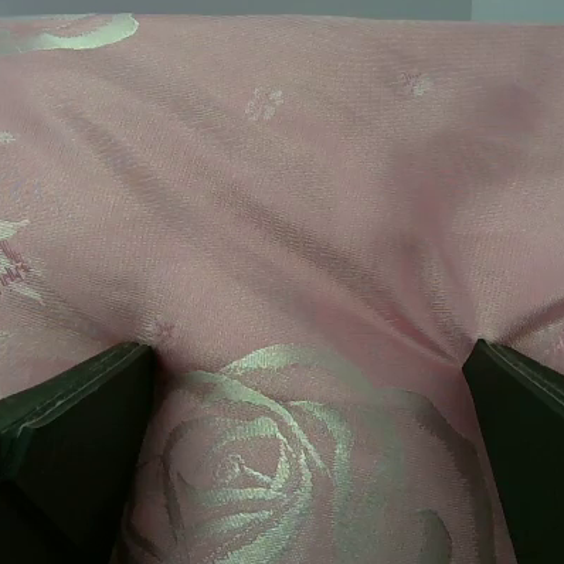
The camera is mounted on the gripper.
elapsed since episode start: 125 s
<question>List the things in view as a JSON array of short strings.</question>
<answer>["pink floral fabric", "left gripper finger", "right gripper finger"]</answer>
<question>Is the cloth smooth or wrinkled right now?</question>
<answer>wrinkled near the fingertips</answer>
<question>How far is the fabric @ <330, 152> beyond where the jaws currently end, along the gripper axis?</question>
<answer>1.9in</answer>
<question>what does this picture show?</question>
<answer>Two dark gripper fingers press against a shiny pink cloth with a pale rose pattern, creasing it.</answer>
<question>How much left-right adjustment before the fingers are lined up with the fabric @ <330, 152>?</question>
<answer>Right by 0.3in</answer>
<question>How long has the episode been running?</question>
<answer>125 s</answer>
